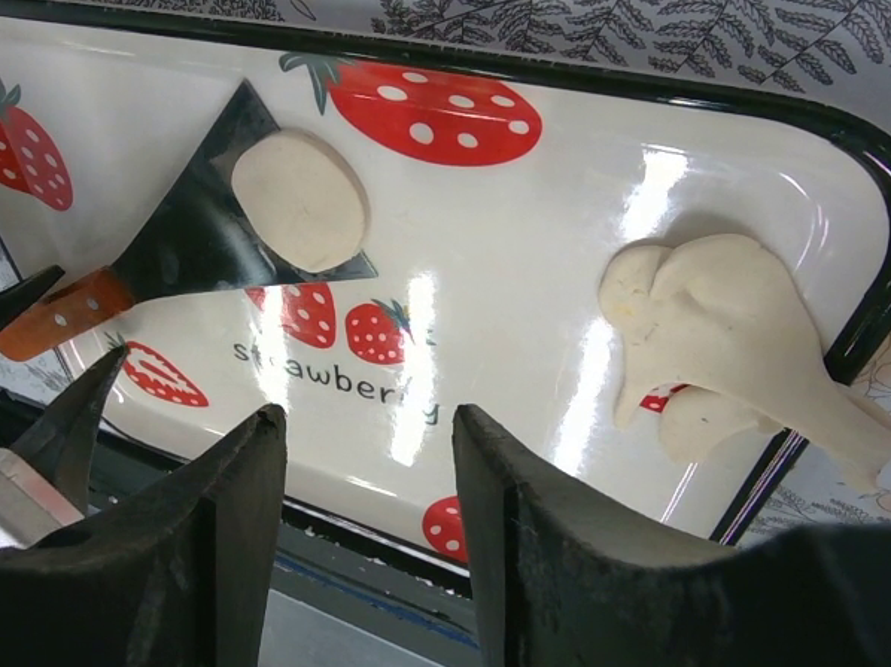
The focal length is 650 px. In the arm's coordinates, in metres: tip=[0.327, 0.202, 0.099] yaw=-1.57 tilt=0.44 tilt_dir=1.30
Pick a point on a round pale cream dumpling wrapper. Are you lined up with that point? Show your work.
Round pale cream dumpling wrapper: pixel (294, 182)
Where the gripper would land: (488, 213)
Gap right in the image ≈ -0.072 m
Gap up in the image ≈ -0.005 m (measured in the arm's xy plane; from this camera angle, the point appears above the landing spot)
Image right, in the arm's axes = (cos(yaw), sin(yaw)) = (cos(-1.57), sin(-1.57)) = (0.001, -1.000)
Image up, in the arm's axes = (-sin(yaw), cos(yaw)) = (1.000, 0.001)
Move = gap right × image right + gap up × image up = -0.072 × (0.001, -1.000) + (-0.005) × (1.000, 0.001) = (-0.005, 0.072) m
Target = tip + move = (0.327, 0.202) + (-0.005, 0.072) = (0.322, 0.274) m
Distance to move = √((-0.005)² + 0.072²) = 0.072 m
Lined up (within 0.02 m)? 0.072 ≥ 0.02, so no
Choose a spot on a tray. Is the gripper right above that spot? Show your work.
Tray: pixel (632, 160)
Where the gripper would land: (488, 213)
Gap right in the image ≈ 0.039 m
Gap up in the image ≈ 0.027 m
Image right, in the arm's axes = (cos(yaw), sin(yaw)) = (cos(-1.57), sin(-1.57)) = (0.001, -1.000)
Image up, in the arm's axes = (-sin(yaw), cos(yaw)) = (1.000, 0.001)
Move = gap right × image right + gap up × image up = 0.039 × (0.001, -1.000) + 0.027 × (1.000, 0.001) = (0.027, -0.039) m
Target = tip + move = (0.327, 0.202) + (0.027, -0.039) = (0.354, 0.163) m
Distance to move = √(0.027² + (-0.039)²) = 0.047 m
Lined up (within 0.02 m)? 0.047 ≥ 0.02, so no
